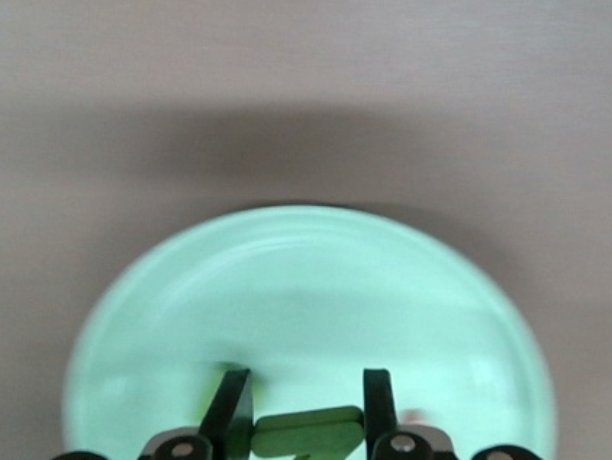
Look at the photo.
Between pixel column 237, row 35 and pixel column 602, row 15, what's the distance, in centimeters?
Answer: ~14.4 centimeters
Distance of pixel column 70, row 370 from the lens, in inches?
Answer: ~10.5 inches
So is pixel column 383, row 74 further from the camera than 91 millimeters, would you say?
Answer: yes
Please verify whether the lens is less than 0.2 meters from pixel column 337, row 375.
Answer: no
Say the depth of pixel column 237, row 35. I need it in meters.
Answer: ~0.222 meters
